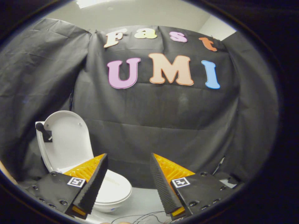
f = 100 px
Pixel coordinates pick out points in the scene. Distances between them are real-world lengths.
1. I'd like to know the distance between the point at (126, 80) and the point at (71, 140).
Approx. 61.9 cm
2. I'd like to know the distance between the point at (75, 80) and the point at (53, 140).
Approx. 65.8 cm
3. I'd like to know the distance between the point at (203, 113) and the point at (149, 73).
Approx. 52.3 cm
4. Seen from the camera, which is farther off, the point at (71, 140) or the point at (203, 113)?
The point at (203, 113)
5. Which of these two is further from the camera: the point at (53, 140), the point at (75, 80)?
The point at (75, 80)
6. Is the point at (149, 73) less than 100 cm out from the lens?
Yes
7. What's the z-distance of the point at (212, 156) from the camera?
Approx. 64.7 cm
